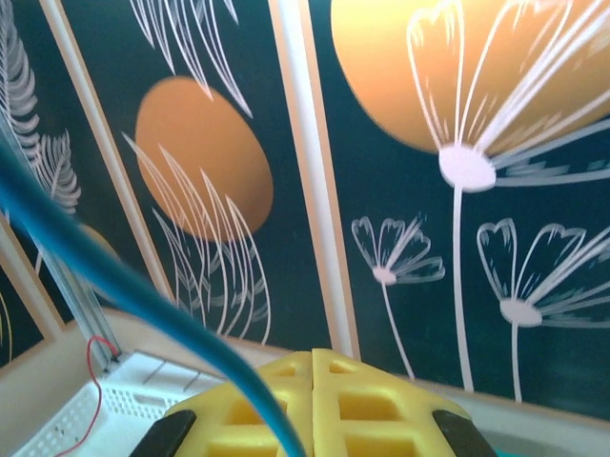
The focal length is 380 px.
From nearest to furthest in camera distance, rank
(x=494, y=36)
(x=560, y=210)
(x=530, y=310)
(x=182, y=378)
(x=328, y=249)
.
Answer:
(x=494, y=36)
(x=560, y=210)
(x=530, y=310)
(x=328, y=249)
(x=182, y=378)

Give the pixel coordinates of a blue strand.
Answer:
(124, 286)

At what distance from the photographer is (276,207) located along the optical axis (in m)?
0.48

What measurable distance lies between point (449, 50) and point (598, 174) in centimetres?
16.2

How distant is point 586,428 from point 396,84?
43.8 centimetres

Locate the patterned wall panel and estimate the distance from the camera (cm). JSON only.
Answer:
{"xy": [399, 219], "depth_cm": 41.1}

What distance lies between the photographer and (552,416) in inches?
17.23

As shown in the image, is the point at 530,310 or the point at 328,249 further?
the point at 328,249

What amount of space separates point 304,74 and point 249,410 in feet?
1.21

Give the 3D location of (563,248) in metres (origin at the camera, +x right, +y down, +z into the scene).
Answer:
(0.243, 0.015, 0.350)

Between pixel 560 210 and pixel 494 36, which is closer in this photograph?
pixel 494 36

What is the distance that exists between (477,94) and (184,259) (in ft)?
1.58

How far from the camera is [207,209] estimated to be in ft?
1.76

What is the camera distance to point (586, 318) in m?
0.37

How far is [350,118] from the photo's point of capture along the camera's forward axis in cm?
38.4

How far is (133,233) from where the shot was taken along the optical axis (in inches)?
25.38

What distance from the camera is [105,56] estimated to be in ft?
1.61

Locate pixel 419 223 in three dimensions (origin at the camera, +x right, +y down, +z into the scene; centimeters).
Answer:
(12.3, -1.0, 40.3)

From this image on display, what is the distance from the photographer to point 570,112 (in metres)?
0.30
